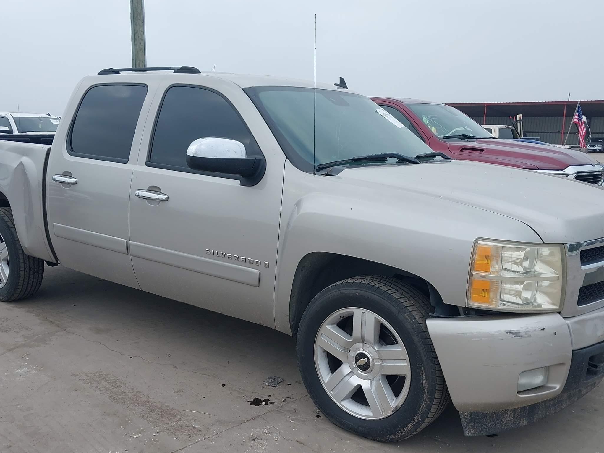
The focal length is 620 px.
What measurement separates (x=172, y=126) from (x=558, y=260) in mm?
2450

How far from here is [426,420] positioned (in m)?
2.85

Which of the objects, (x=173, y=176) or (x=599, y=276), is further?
(x=173, y=176)

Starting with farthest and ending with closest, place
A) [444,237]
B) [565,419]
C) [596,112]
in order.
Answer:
[596,112] → [565,419] → [444,237]

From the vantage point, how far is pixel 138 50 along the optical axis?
898 cm

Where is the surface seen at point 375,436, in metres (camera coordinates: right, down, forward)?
(0.36, 1.03, 3.00)

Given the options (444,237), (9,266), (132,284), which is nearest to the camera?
(444,237)

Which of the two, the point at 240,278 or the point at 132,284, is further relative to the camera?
the point at 132,284

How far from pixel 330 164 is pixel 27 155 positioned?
2639 millimetres

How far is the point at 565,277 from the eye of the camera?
8.76ft

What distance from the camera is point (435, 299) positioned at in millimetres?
2862

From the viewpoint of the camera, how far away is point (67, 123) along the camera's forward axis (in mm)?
4607

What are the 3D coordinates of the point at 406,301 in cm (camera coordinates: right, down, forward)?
(48, 35, 285)

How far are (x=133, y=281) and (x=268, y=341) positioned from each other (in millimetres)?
1052

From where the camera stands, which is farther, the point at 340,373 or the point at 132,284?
the point at 132,284

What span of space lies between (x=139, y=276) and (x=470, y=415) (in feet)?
7.64

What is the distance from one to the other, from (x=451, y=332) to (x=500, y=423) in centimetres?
52

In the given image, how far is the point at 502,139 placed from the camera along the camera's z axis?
27.1 feet

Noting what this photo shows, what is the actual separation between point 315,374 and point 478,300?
3.25ft

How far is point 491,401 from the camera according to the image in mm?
2693

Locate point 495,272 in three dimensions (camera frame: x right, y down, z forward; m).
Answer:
(0.82, 0.19, 2.63)

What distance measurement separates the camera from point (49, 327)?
184 inches

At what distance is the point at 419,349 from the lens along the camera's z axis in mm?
2772
